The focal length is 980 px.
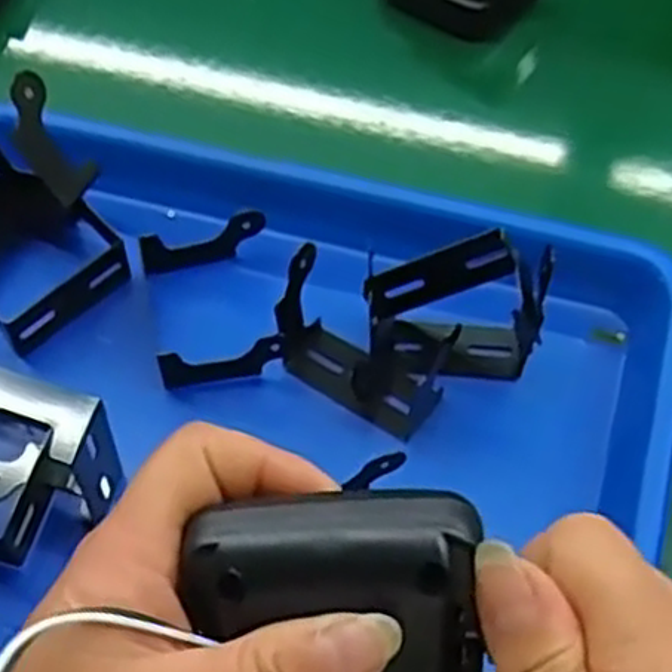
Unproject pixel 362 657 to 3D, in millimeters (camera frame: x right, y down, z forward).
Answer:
(6, 72, 213)

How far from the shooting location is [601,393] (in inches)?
15.38

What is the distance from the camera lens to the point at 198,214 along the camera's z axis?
0.442 meters

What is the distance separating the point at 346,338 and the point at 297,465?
0.566 feet

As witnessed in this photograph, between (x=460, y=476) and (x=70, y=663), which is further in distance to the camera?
(x=460, y=476)

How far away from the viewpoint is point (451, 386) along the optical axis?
0.394 meters

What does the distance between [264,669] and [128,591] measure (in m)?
0.036

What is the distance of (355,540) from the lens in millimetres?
217

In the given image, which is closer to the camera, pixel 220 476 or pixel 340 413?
pixel 220 476

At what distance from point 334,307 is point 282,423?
2.25 inches

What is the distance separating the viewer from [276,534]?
219 millimetres

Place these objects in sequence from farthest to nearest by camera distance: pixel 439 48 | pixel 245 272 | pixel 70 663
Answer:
pixel 439 48 > pixel 245 272 > pixel 70 663

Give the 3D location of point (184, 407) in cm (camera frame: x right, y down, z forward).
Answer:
(-6.1, 2.9, 39.0)

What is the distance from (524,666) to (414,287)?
0.204 meters

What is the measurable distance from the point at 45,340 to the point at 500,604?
0.807ft

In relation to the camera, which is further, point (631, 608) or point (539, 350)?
point (539, 350)

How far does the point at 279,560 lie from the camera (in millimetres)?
217

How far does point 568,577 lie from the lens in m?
0.220

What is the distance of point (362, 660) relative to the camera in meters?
0.213

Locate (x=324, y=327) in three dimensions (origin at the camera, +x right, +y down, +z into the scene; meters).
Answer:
(-0.005, -0.003, 0.407)

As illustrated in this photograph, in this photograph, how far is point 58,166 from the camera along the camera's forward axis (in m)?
0.396

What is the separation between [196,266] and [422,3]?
0.196 metres

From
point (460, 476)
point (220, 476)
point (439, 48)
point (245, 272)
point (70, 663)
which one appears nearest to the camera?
point (70, 663)
